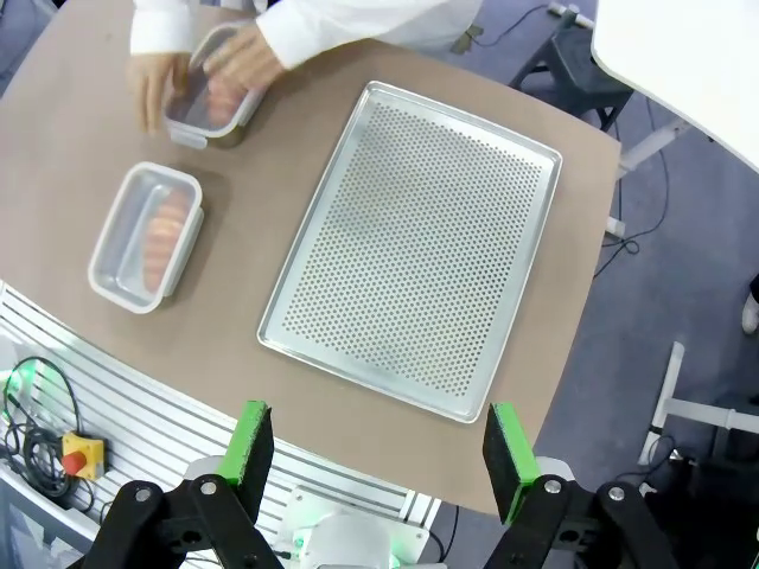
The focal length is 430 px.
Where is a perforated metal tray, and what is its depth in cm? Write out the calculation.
Pixel: (415, 243)
Edge pixels: (309, 208), (523, 291)
Apparent span = √((523 − 309)² + (291 − 208)²) = 230 px
Physical span ≈ 31.1 cm
Depth = focal length × physical span ÷ apparent span = 430 × 31.1 ÷ 230 = 58.1 cm
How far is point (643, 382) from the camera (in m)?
1.433
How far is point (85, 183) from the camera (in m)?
0.570
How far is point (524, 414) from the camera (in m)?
0.545
